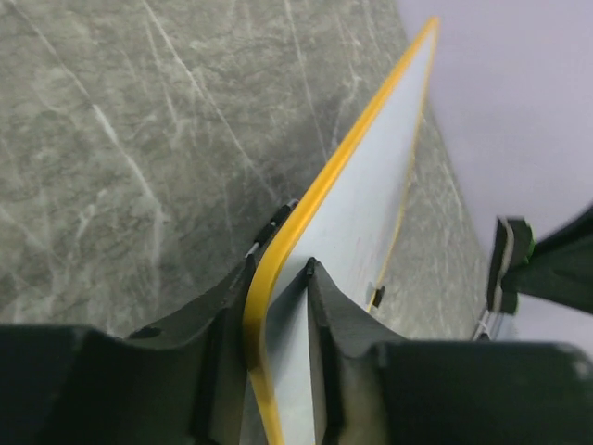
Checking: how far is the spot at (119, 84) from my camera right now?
0.289 m
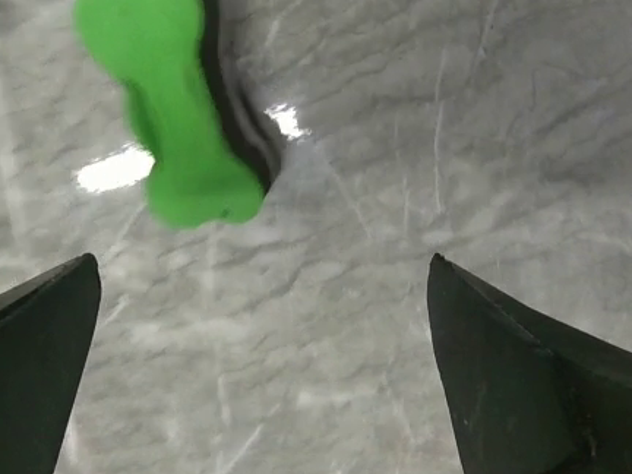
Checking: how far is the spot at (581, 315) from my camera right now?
0.194 m
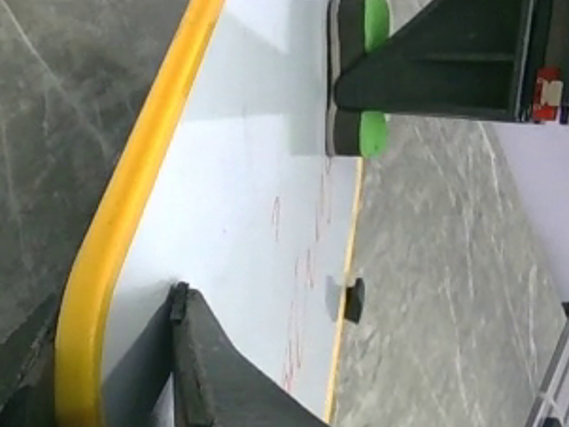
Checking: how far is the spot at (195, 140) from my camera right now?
0.152 m
